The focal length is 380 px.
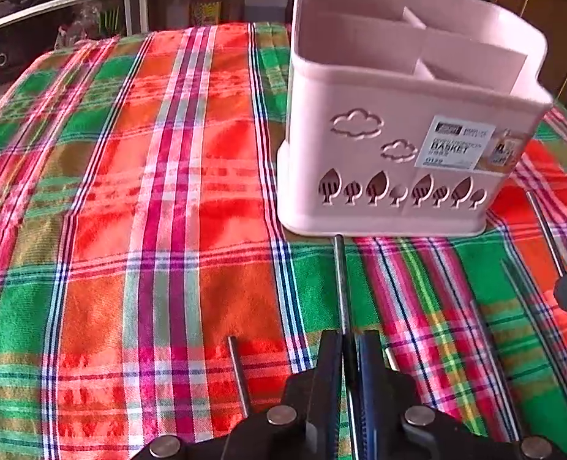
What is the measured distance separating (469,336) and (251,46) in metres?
0.394

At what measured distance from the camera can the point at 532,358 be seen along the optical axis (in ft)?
0.577

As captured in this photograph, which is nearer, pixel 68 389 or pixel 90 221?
pixel 68 389

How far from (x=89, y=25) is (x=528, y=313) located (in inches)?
49.47

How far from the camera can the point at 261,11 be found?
124.2 cm

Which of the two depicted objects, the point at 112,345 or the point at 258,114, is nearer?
the point at 112,345

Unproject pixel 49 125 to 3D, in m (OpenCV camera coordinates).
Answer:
(-0.231, -0.100, 0.304)

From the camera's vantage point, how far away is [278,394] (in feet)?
0.546

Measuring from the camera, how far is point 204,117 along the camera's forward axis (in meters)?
0.307

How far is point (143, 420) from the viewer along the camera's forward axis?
15.2cm

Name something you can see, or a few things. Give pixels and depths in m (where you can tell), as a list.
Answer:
- dark chopstick [340,281]
- pink divided chopstick basket [406,122]: 0.175 m

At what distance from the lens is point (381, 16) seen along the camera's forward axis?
0.212m

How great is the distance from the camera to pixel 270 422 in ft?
0.253

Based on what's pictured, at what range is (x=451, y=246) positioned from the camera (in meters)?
0.229

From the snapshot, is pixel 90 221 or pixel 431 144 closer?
pixel 431 144

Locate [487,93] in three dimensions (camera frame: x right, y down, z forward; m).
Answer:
(0.097, -0.069, 0.157)

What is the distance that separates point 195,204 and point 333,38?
0.132m

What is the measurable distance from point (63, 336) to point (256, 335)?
11.0cm
